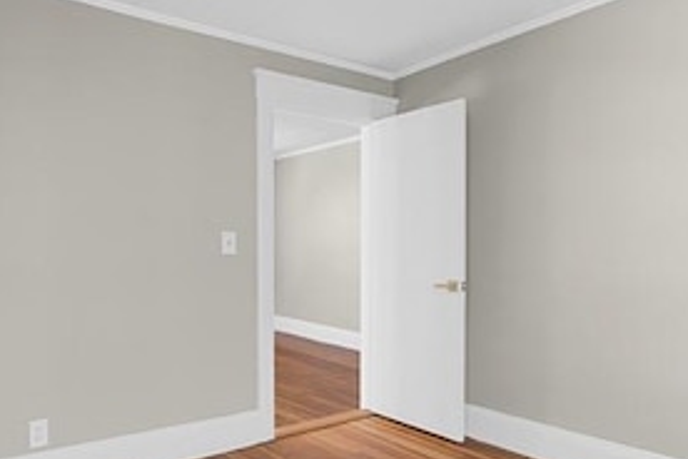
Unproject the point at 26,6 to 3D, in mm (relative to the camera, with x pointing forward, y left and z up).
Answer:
(2748, 1542, 1075)

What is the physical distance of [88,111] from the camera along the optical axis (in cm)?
290

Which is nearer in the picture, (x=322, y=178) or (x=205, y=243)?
(x=205, y=243)

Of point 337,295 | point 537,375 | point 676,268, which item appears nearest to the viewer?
point 676,268

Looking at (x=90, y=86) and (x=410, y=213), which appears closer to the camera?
(x=90, y=86)

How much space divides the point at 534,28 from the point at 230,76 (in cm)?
182

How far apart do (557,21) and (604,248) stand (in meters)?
1.30

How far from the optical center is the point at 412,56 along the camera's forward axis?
386cm

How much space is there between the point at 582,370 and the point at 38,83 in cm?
317

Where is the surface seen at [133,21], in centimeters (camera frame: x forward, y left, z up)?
(307, 114, 112)

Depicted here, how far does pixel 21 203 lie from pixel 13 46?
0.75 metres

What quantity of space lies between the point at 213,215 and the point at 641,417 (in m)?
2.55

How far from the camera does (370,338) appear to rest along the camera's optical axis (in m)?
4.16

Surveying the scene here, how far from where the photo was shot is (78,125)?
9.41 feet

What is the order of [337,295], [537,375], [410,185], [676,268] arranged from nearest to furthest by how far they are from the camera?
1. [676,268]
2. [537,375]
3. [410,185]
4. [337,295]

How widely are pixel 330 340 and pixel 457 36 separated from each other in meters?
4.39

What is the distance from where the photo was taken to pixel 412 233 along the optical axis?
3.80 metres

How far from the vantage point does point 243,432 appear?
3.31 meters

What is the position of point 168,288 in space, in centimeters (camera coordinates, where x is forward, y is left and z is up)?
(313, 99, -34)

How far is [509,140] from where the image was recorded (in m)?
3.41

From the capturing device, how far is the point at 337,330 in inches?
268

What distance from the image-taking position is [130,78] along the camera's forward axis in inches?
120
